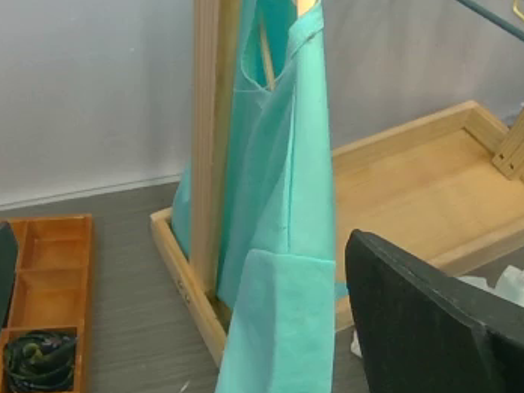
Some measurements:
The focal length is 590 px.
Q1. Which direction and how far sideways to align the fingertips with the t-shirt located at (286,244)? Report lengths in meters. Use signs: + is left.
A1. -0.058

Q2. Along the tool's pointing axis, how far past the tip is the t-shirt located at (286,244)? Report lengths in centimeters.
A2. 10.1

